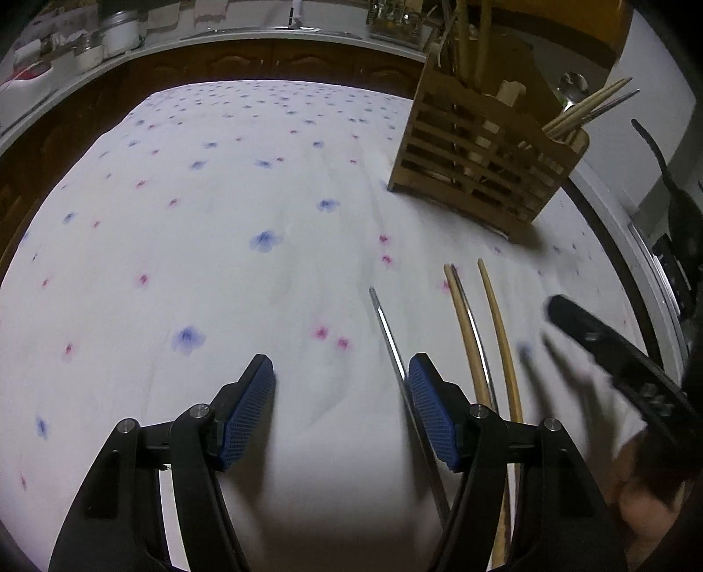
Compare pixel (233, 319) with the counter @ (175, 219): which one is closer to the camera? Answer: Pixel (233, 319)
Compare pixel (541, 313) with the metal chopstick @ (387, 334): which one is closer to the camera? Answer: The metal chopstick @ (387, 334)
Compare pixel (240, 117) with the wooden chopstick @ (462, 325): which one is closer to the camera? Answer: The wooden chopstick @ (462, 325)
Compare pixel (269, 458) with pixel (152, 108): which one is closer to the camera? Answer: Pixel (269, 458)
